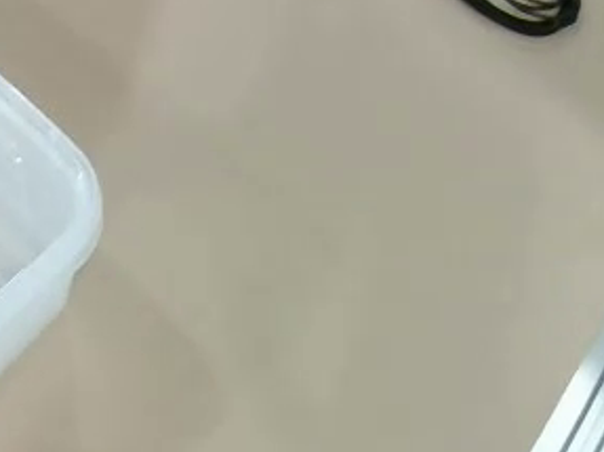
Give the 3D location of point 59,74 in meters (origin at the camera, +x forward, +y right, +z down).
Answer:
(0.519, -0.168, -0.112)

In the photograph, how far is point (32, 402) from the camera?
401 mm

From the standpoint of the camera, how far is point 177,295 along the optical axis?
0.456 meters

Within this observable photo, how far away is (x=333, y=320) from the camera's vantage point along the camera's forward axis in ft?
1.554

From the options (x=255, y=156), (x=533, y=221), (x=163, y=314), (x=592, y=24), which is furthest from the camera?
(x=592, y=24)

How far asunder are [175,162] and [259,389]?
0.164 metres

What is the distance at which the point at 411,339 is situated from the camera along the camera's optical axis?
48.2 centimetres

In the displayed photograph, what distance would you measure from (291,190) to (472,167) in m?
0.147

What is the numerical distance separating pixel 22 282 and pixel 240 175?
215mm

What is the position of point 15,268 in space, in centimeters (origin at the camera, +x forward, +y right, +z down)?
(43.2, -17.0, 2.2)

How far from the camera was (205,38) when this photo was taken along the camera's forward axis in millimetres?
567

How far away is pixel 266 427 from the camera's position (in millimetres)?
429

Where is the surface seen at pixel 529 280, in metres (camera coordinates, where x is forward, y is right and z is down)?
(0.530, 0.163, 0.035)

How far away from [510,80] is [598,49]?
134 mm

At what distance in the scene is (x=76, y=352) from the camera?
0.423 m

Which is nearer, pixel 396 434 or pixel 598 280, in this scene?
pixel 396 434

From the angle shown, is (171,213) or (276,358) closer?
(276,358)

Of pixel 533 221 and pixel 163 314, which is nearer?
pixel 163 314

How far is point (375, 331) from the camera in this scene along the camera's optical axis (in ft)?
1.567

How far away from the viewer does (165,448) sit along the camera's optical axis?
1.338 ft

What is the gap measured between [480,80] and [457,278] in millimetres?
193

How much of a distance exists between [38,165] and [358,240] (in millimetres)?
224

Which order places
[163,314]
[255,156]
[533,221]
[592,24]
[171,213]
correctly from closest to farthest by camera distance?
[163,314] < [171,213] < [255,156] < [533,221] < [592,24]
